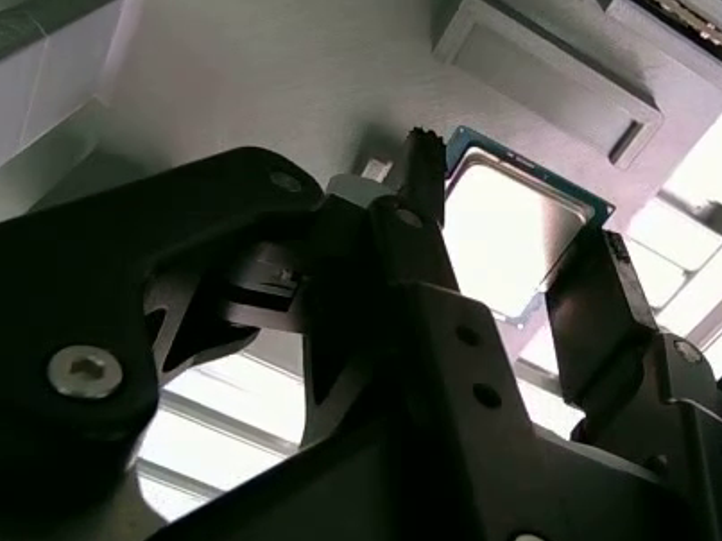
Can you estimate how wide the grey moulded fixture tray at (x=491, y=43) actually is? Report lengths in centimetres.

Approximately 1.7 cm

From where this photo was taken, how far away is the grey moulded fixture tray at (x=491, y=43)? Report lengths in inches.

Approximately 6.6 in

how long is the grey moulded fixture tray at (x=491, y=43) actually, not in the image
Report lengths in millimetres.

Approximately 58 mm

